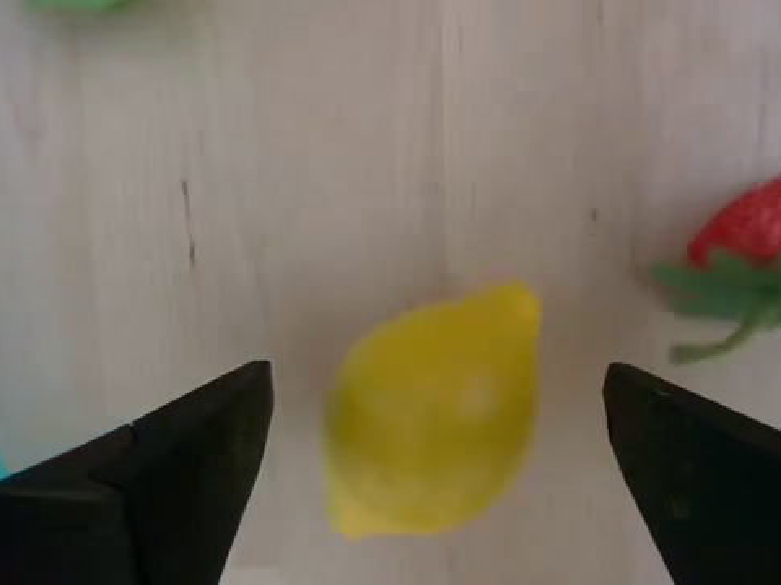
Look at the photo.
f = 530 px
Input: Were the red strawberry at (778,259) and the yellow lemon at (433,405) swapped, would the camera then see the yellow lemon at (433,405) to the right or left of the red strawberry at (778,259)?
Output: Right.
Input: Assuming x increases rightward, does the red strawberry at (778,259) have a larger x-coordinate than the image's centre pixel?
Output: Yes.
